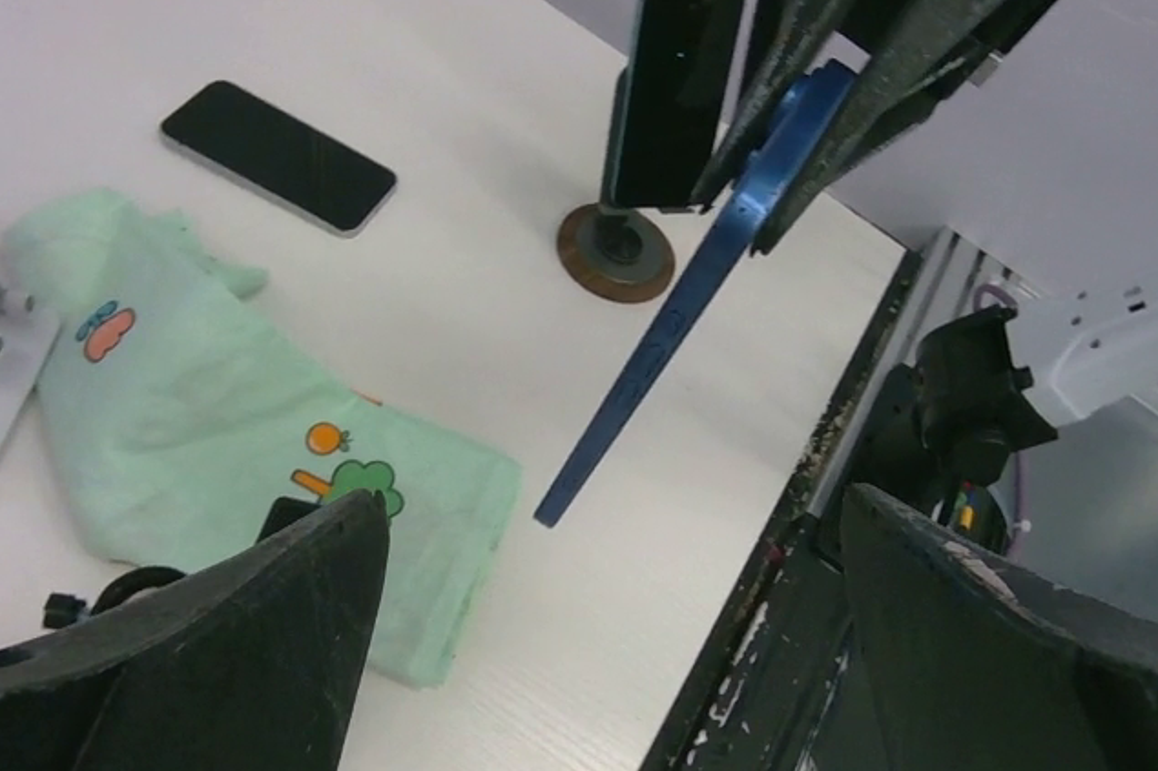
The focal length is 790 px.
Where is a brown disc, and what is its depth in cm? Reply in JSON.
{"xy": [622, 279], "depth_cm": 58.3}
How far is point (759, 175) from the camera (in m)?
0.142
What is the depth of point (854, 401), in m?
0.612
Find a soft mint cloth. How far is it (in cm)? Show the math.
Pixel: (203, 425)
Edges: (54, 349), (500, 535)
Size in the image = sqrt((500 - 54)^2 + (535 - 349)^2) = 483 px
Actual size: about 25.7 cm
Depth = focal length * actual size / size in the image = 790 * 25.7 / 483 = 42.0 cm
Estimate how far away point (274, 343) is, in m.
0.419
